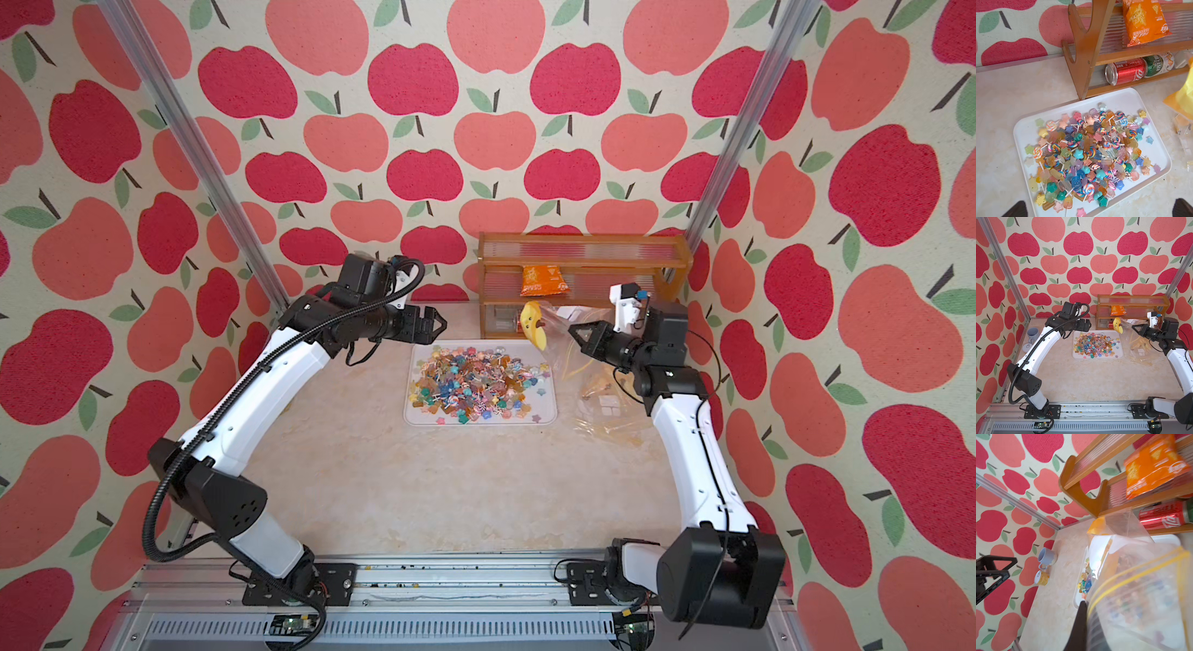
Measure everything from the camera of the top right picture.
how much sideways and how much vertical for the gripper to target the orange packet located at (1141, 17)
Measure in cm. right: 9.7 cm; up: 12.9 cm
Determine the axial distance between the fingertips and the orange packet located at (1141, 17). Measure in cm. roughly 33.0 cm
